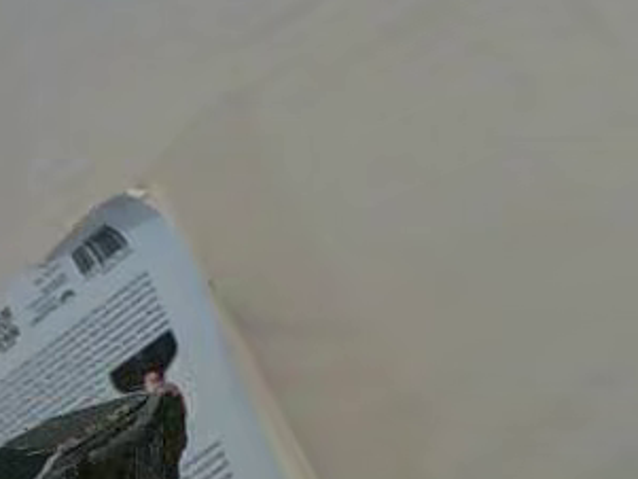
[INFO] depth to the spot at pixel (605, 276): 0.315 m
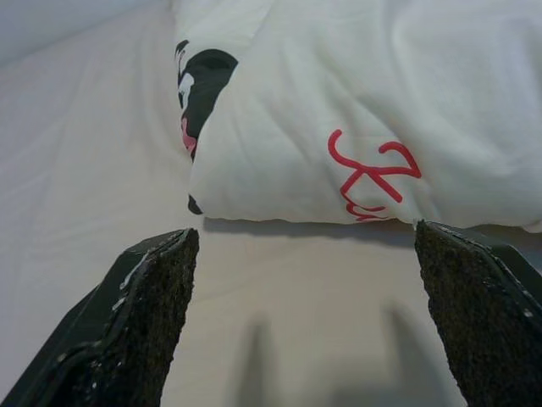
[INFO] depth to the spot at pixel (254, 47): 0.217 m
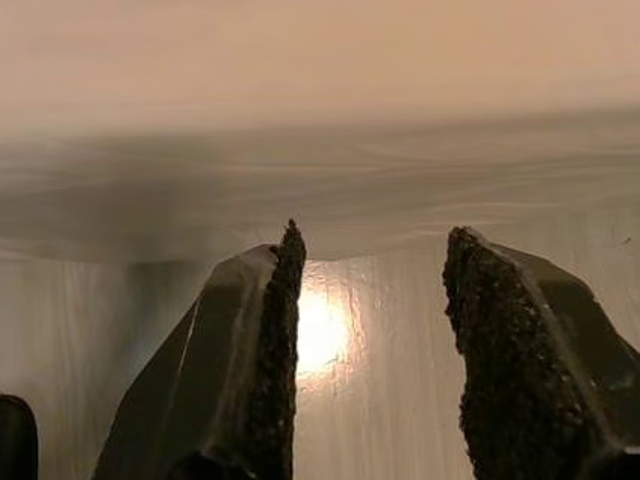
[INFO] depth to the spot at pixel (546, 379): 0.068 m
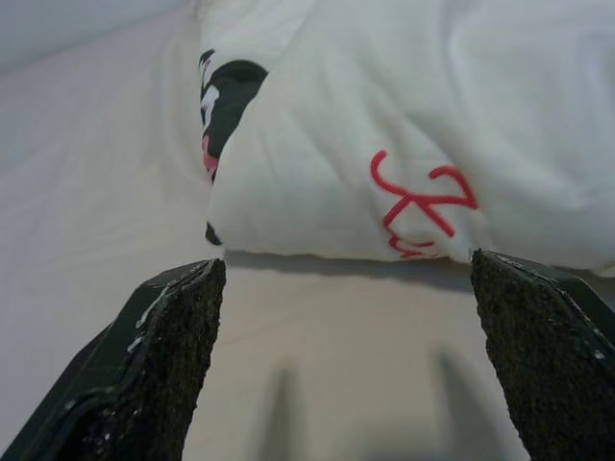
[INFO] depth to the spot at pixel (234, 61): 0.328 m
